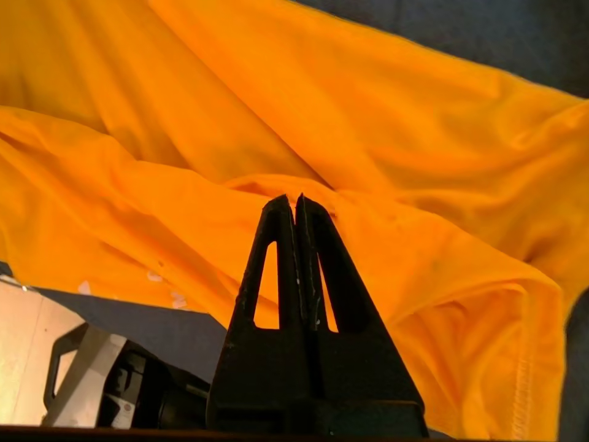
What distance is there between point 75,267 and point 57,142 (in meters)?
0.076

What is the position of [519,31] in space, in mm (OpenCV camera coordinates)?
(110, -93, 202)

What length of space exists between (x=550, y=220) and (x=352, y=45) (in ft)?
0.402

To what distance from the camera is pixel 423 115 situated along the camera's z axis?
0.193 meters

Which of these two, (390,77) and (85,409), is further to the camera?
(85,409)

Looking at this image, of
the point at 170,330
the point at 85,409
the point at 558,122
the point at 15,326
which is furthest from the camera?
the point at 15,326

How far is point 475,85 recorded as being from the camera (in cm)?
19.4

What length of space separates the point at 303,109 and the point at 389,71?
1.82 inches

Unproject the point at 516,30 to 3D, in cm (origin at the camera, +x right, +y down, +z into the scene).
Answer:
(10.8, -9.4, 20.2)

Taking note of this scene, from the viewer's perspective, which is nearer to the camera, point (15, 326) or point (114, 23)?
point (114, 23)

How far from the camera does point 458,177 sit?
194 mm

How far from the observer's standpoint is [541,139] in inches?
7.28

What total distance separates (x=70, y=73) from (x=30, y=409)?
1241 millimetres

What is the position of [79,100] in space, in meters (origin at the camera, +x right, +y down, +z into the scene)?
(-0.134, -0.075, 0.232)

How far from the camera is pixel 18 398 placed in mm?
1081

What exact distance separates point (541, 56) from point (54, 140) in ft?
0.853

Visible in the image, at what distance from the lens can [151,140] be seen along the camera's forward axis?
22.8cm

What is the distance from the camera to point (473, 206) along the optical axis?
0.634ft

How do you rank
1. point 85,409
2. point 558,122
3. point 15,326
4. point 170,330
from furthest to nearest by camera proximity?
point 15,326
point 85,409
point 170,330
point 558,122

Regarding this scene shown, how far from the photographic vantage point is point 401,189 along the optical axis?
0.199 metres

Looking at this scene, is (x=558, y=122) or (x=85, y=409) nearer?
(x=558, y=122)

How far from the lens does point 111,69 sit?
0.228 metres

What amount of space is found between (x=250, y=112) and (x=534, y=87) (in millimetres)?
142
